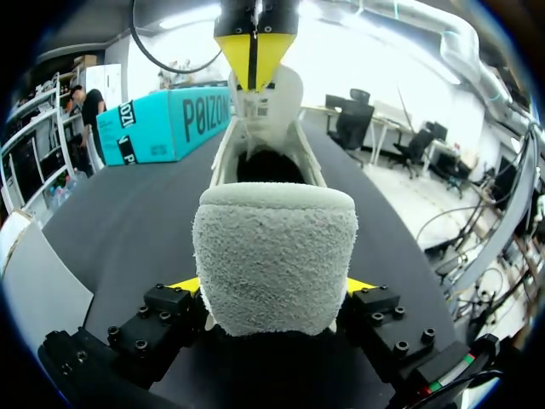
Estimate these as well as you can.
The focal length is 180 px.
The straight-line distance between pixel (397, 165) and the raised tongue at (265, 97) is 3531 mm.
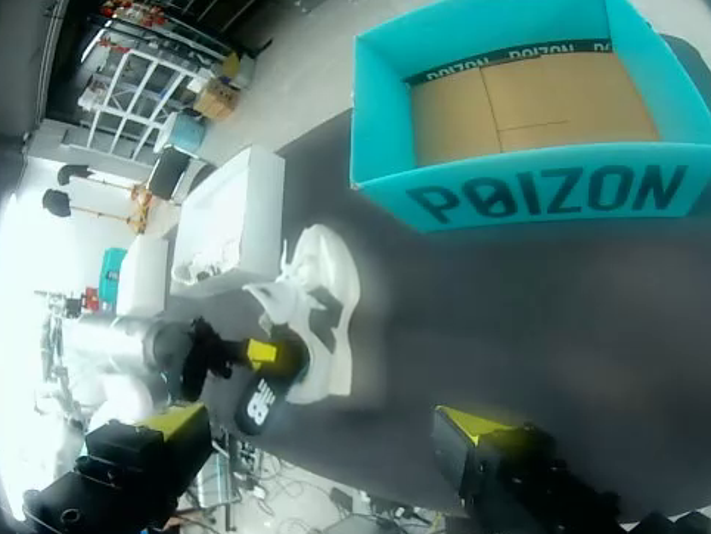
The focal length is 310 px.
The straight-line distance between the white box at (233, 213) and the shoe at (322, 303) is 432 mm.
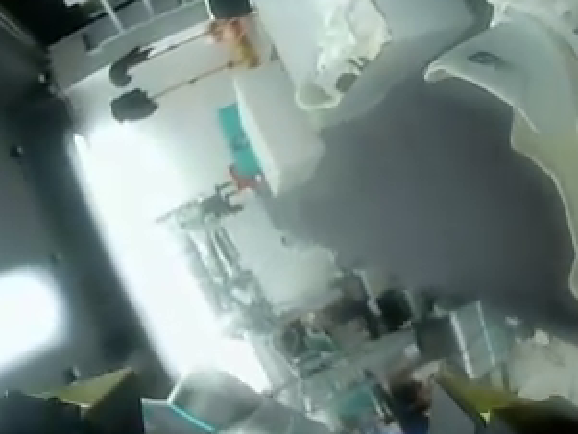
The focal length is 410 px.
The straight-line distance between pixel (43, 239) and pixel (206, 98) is 2407 mm.
